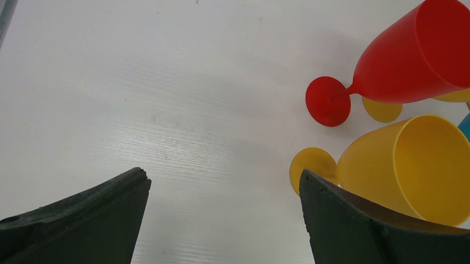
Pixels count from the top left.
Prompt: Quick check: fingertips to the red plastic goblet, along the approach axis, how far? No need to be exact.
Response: Around 10 centimetres to go.

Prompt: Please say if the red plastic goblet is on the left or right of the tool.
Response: Right, that's it.

